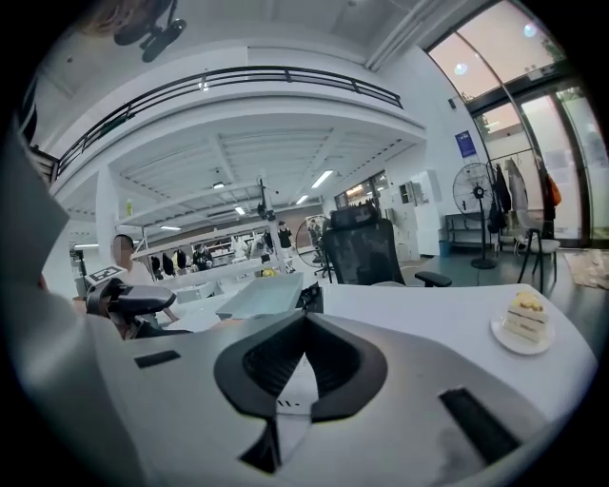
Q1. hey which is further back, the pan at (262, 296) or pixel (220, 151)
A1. Pixel (220, 151) is more distant.

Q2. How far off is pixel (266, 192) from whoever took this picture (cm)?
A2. Close to 139.0 cm.

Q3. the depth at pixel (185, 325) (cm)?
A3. Estimated at 42.6 cm.

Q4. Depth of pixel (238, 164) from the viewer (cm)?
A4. Around 269.8 cm.

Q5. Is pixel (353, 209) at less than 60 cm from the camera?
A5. No.

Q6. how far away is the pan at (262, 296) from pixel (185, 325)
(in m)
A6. Looks like 0.438 m.

